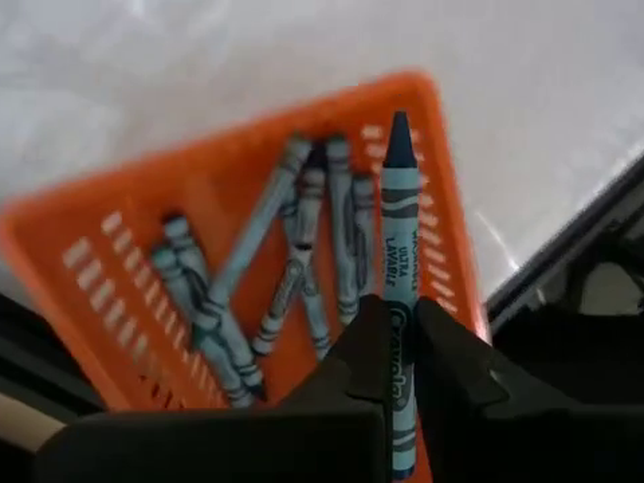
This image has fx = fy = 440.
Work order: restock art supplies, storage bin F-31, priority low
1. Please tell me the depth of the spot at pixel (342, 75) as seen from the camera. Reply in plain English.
The spot at pixel (342, 75) has a depth from the camera of 14.5 centimeters.
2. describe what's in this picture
A dark gripper holds a blue Crayola crayon above an orange slotted basket with more crayons in it, on a pale, shiny surface.
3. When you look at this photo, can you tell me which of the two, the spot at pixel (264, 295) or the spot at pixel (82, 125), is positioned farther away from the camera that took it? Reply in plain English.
Between the spot at pixel (264, 295) and the spot at pixel (82, 125), the more distant from the lens is the spot at pixel (264, 295).
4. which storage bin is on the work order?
F-31
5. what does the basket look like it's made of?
Plastic, by the look of it
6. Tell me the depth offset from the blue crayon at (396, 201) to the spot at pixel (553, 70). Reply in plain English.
Relative to the camera, the spot at pixel (553, 70) is deeper than the blue crayon at (396, 201) by 7.0 centimeters.
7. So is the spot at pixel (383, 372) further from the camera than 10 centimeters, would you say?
Nope
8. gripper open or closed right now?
Closed on a crayon
